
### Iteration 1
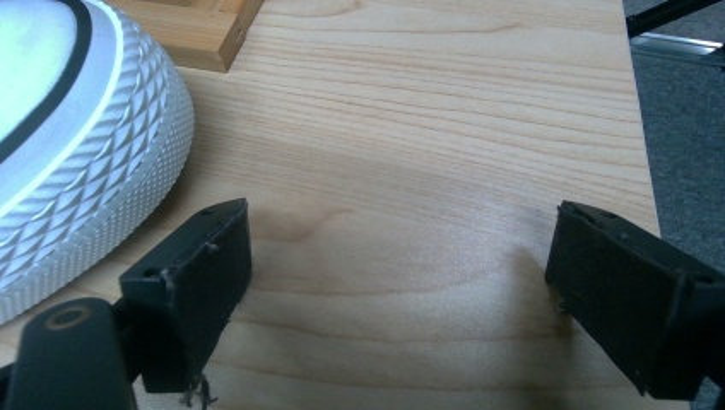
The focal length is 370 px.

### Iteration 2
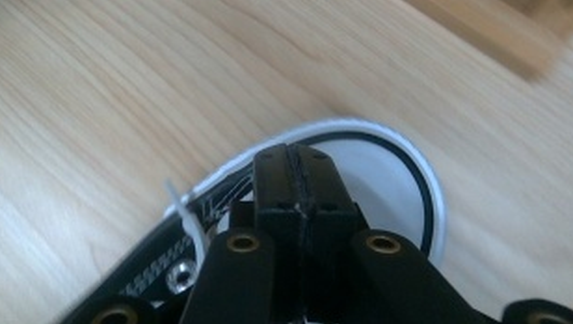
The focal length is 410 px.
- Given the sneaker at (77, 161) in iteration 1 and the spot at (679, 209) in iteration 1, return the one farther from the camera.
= spot at (679, 209) in iteration 1
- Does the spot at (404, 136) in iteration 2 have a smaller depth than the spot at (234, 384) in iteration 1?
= no
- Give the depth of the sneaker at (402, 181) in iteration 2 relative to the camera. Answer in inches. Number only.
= 7.0
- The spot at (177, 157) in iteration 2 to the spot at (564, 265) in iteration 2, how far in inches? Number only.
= 6.6
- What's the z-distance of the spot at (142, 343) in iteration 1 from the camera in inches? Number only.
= 2.5
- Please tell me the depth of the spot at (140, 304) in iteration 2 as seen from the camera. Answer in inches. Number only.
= 2.4
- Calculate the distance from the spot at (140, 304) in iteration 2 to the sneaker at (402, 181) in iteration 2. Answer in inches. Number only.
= 5.4
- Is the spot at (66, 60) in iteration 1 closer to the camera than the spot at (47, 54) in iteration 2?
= yes
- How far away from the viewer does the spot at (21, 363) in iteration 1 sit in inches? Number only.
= 1.9
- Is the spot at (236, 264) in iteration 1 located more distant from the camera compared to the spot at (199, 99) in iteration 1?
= no
